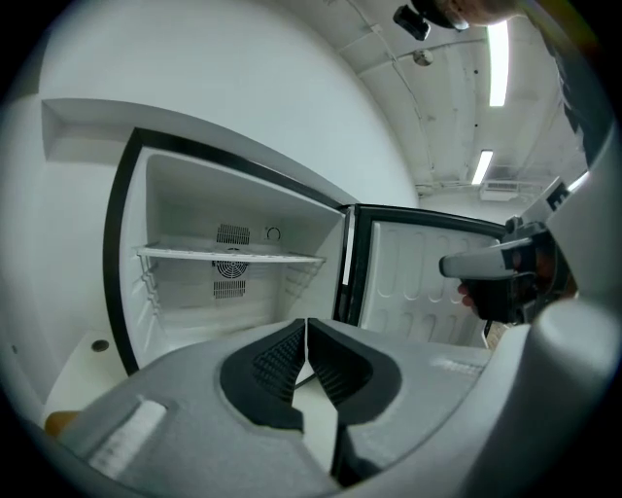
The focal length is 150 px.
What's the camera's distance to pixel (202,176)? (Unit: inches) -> The estimated depth of pixel (202,176) from the camera is 6.4in.
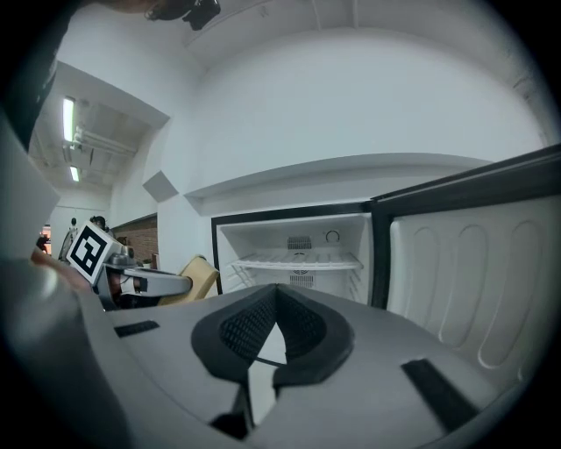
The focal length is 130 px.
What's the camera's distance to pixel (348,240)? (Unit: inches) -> The estimated depth of pixel (348,240) from the camera is 16.4in.
